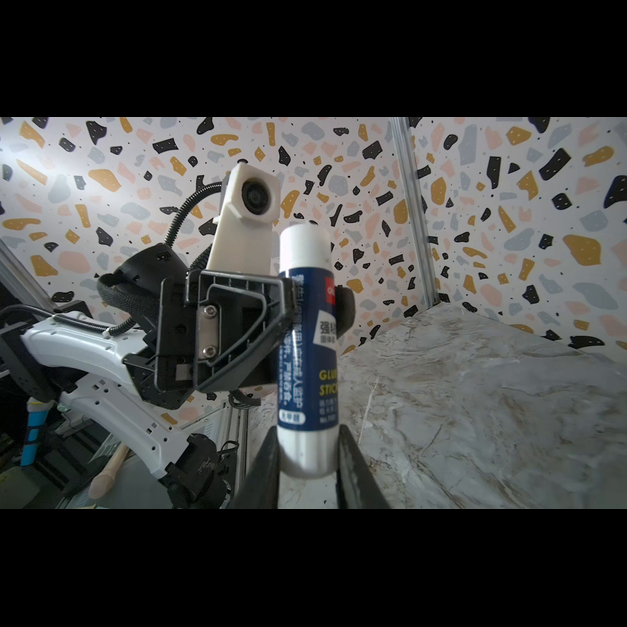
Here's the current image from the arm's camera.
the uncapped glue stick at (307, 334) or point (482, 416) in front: the uncapped glue stick at (307, 334)
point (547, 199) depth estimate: 40.3 centimetres
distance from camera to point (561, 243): 41.1 centimetres
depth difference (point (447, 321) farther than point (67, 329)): 36.3 centimetres
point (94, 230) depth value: 54.9 centimetres
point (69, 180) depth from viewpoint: 51.5 centimetres
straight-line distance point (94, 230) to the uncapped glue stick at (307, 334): 73.5 centimetres
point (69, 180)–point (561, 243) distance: 105.0 centimetres
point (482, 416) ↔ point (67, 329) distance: 65.5 centimetres
